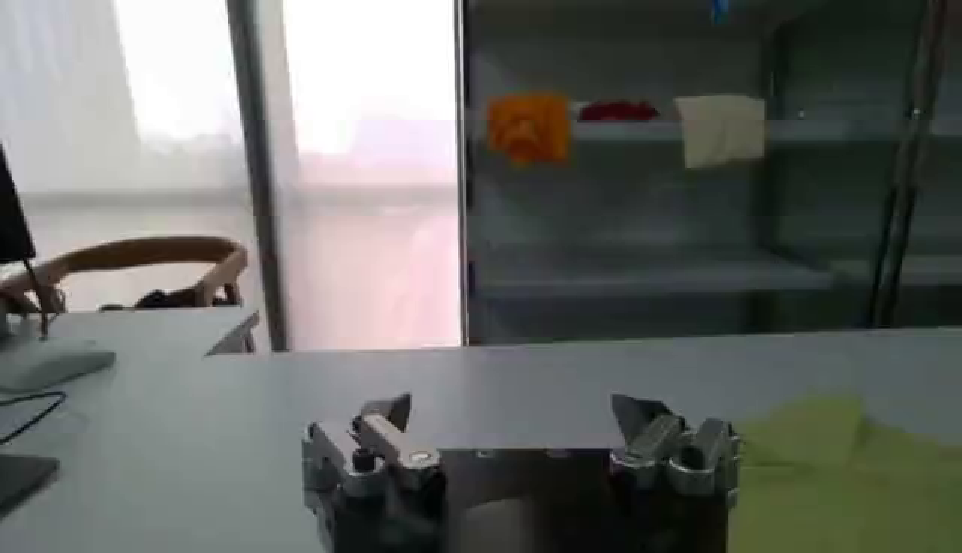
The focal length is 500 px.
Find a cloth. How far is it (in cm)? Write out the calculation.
Position in the image: (723, 119)
Edge pixels: (683, 133), (764, 128)
Apparent size = sqrt((764 - 683)^2 + (133 - 128)^2) = 81 px
Physical size ≈ 19.2 cm
Distance = focal length * physical size / apparent size = 500 * 19.2 / 81 = 118.5 cm
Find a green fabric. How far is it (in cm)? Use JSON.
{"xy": [850, 486], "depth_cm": 37.2}
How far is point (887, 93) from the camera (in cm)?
107.8
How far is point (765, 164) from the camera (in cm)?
148.3
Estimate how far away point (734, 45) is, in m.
1.446
